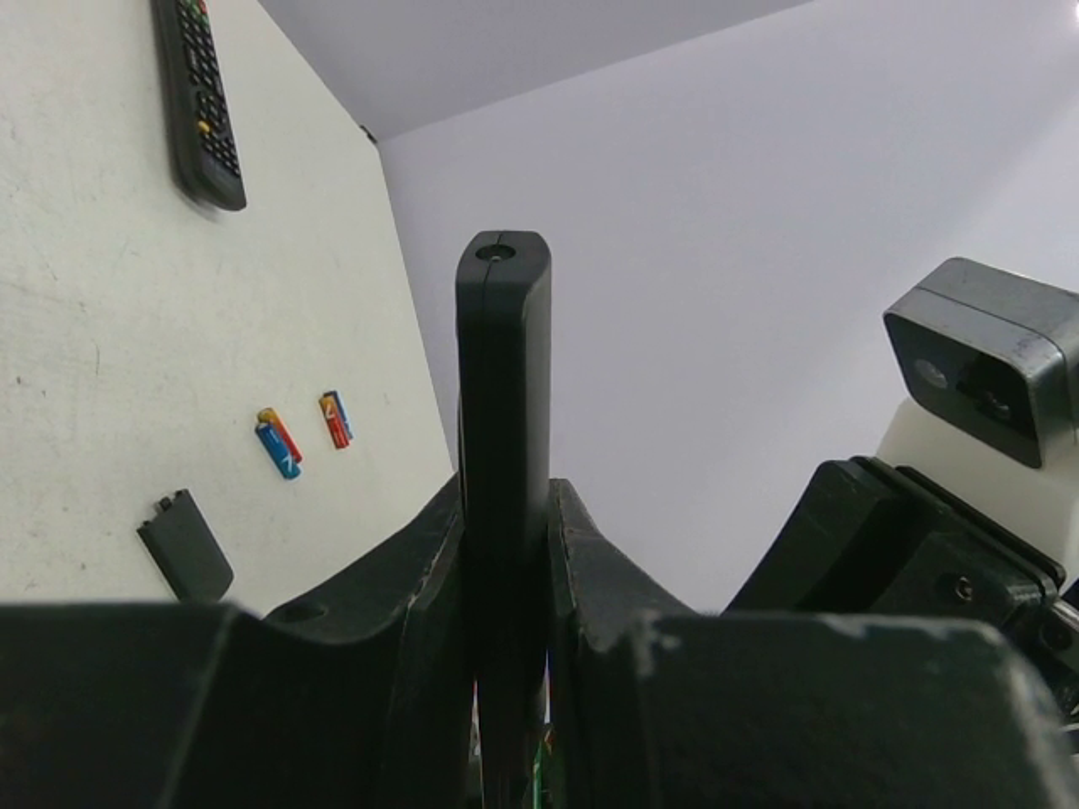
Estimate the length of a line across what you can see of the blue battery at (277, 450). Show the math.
Real size ≈ 4.1 cm
Endpoints: (262, 426), (294, 477)
Apparent size = √((294 - 262)² + (477 - 426)²) = 60 px
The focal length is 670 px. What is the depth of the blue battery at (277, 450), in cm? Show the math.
Depth = focal length × real size / apparent size = 670 × 4.1 / 60 = 45.8 cm
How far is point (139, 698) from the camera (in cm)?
3.1
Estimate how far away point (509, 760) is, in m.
0.123
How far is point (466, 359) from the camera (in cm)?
8.6
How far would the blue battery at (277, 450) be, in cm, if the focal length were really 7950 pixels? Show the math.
Depth = focal length × real size / apparent size = 7950 × 4.1 / 60 = 543.2 cm
